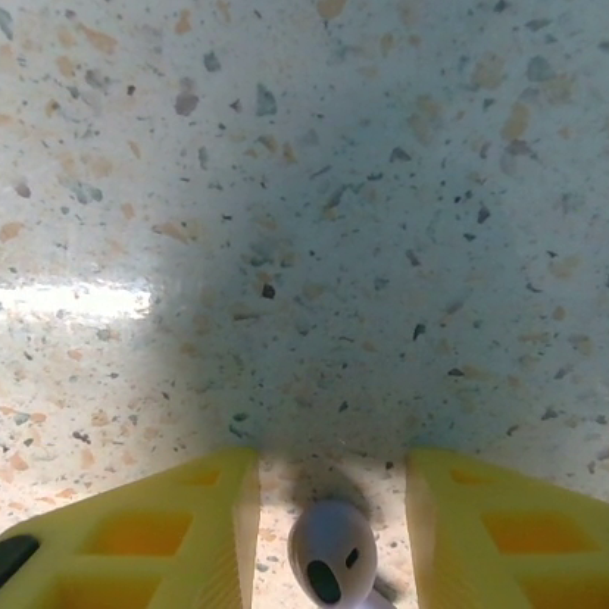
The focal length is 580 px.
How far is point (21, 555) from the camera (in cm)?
6.1
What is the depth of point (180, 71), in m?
0.069
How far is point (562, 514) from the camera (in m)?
0.069
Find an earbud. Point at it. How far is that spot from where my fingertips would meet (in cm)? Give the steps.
Where the fingertips would meet: at (332, 475), depth ≈ 9.3 cm
Earbud: at (333, 550), depth ≈ 8.5 cm
Forward = object depth - fingertip depth = 8.5 - 9.3 = -0.8 cm
Right of the fingertips ≈ 0.0 cm
Down from the fingertips ≈ 0.8 cm
Distance = √(forward² + right² + down²) = √((-0.8)² + 0.0² + 0.8²) = 1.1 cm
